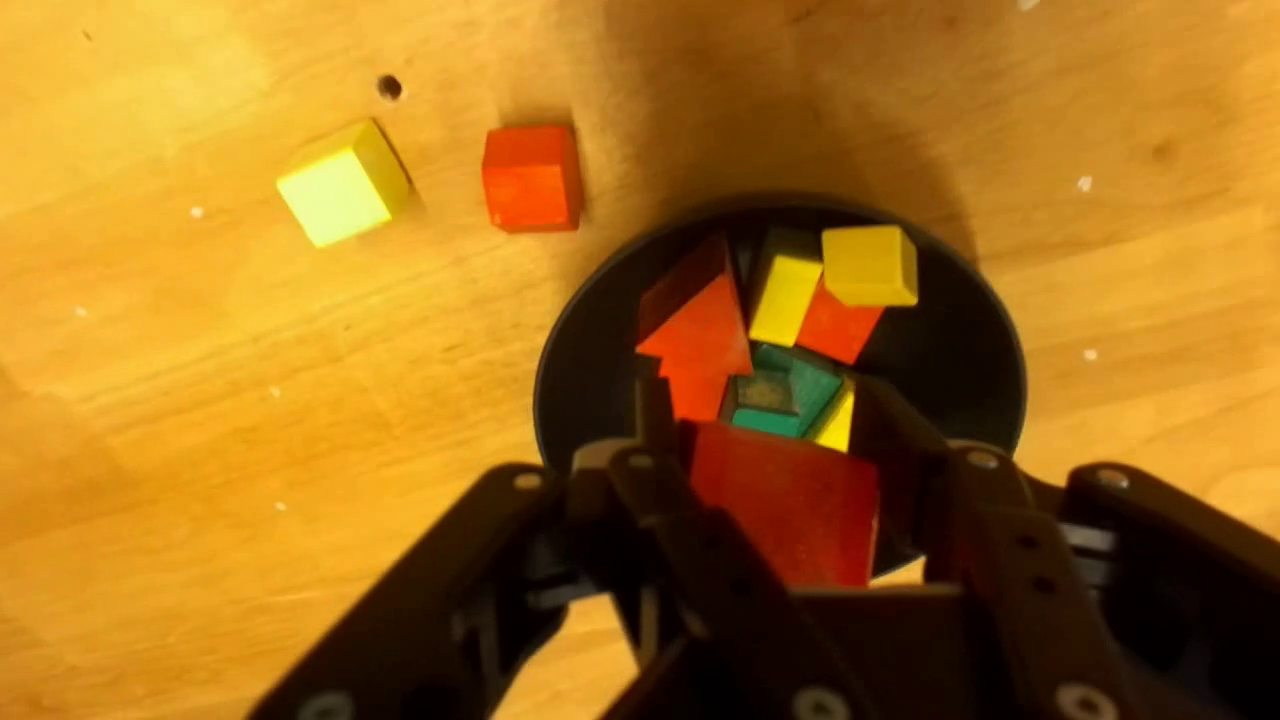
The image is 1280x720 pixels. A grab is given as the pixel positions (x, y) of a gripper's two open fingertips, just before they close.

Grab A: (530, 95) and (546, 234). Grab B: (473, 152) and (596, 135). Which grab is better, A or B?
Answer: B

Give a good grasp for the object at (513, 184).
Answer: [[475, 201], [598, 110]]

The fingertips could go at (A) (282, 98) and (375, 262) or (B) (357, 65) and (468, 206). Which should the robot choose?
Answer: A

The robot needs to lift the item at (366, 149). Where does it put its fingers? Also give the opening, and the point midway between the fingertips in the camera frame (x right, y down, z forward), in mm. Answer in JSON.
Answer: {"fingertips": [[274, 192], [443, 176]], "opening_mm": 69, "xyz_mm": [-110, -70, 284]}

